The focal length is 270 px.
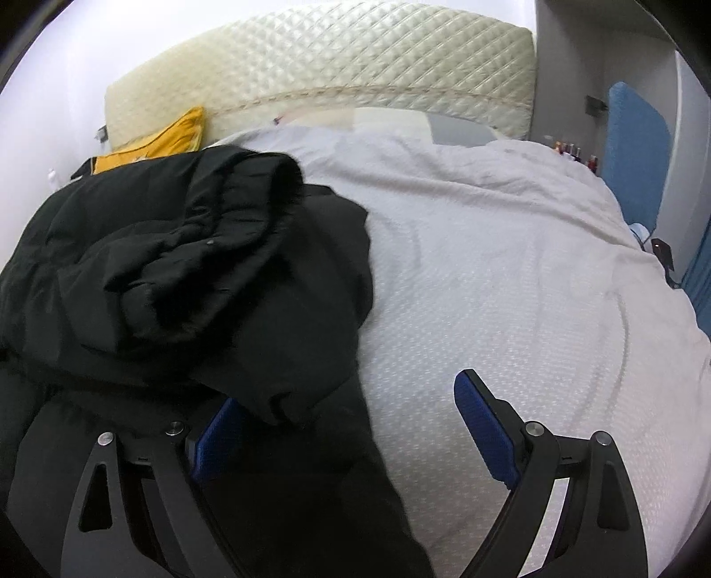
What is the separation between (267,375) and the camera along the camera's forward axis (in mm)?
100

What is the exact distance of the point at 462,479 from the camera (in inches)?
4.32

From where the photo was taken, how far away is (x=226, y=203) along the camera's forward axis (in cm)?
10.2

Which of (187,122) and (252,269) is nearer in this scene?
(252,269)

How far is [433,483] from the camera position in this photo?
0.364 ft

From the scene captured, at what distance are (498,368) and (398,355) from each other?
0.227 feet

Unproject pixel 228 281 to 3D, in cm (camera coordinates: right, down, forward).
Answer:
(-4.8, -0.6, 9.5)

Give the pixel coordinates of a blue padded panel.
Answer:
[636, 142]

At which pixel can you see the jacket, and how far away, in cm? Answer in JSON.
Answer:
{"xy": [178, 267], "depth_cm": 8.2}

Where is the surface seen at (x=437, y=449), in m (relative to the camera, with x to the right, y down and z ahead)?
(0.044, 0.081, 0.125)

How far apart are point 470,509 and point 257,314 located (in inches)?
5.47

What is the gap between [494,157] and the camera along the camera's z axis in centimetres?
36.3

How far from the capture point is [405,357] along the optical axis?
6.76 inches

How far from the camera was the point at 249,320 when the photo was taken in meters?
0.103

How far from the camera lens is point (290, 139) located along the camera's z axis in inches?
15.93

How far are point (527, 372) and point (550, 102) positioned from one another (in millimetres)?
1049

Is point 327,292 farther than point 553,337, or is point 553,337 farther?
point 553,337

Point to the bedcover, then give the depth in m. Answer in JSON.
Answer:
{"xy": [511, 289], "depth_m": 0.209}

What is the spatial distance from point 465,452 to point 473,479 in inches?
0.65

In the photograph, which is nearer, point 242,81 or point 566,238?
point 566,238
